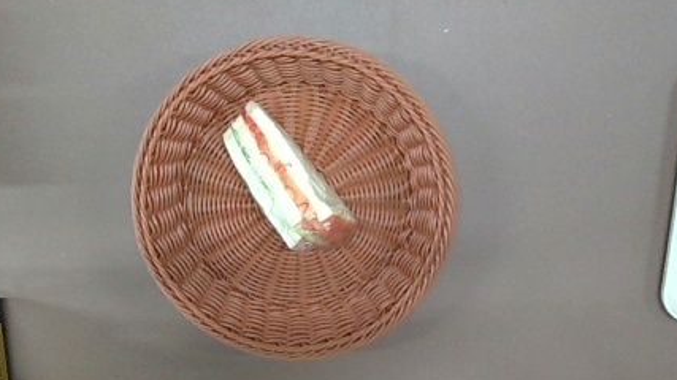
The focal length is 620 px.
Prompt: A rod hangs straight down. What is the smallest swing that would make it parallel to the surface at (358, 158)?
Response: 89 degrees

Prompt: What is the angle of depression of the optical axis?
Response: 83 degrees

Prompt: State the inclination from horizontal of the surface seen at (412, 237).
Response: 51 degrees

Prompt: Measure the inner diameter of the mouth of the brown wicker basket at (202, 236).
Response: 27.3 cm

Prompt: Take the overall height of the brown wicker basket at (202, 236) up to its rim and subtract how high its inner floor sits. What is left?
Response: 4.4 cm

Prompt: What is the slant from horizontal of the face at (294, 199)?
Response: 40 degrees

